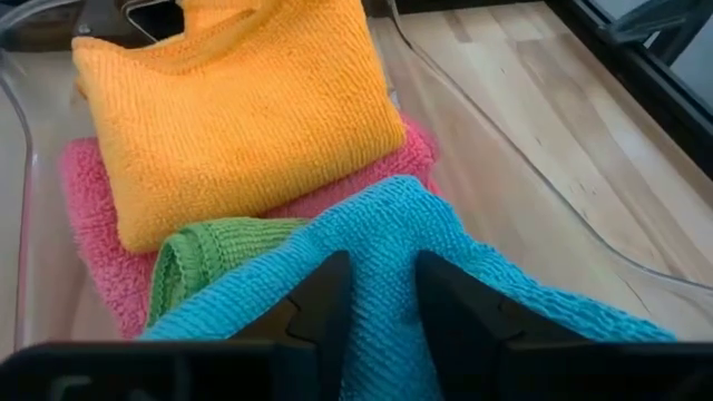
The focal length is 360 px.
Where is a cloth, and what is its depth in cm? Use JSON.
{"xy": [218, 149], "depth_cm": 12.5}
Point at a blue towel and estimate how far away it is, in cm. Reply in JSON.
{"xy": [394, 221], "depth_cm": 10.7}
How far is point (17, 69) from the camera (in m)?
0.30
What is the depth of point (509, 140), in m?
0.25
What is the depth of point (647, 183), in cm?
23.0
